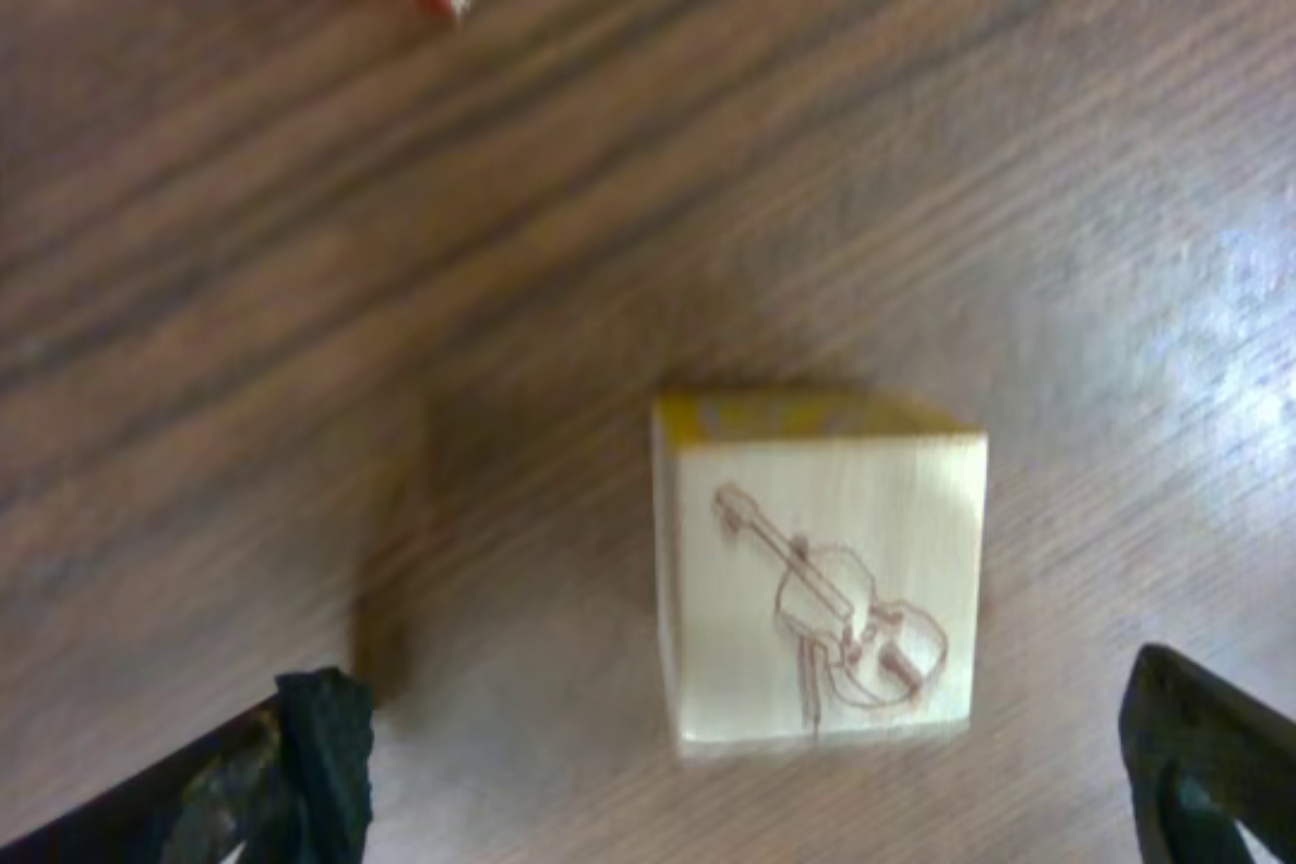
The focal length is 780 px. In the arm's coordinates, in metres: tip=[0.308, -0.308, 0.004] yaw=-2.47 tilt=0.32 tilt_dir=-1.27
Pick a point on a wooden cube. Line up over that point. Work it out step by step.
Wooden cube: pixel (819, 483)
Going straight down, the gripper lands at: (701, 657)
Error right in the picture ≈ 0.008 m
Error up in the picture ≈ 0.032 m
Picture right, in the arm's axes = (cos(yaw), sin(yaw)) = (cos(-2.47), sin(-2.47)) = (-0.783, -0.622)
Picture up, in the arm's axes = (-sin(yaw), cos(yaw)) = (0.622, -0.783)
Move = error right × picture right + error up × picture up = 0.008 × (-0.783, -0.622) + 0.032 × (0.622, -0.783) = (0.014, -0.030) m
Goal = tip + move = (0.308, -0.308) + (0.014, -0.030) = (0.322, -0.338) m
Distance to move = √(0.014² + (-0.030)²) = 0.033 m
Lined up to begin with (within 0.02 m)? 0.033 ≥ 0.02, so no
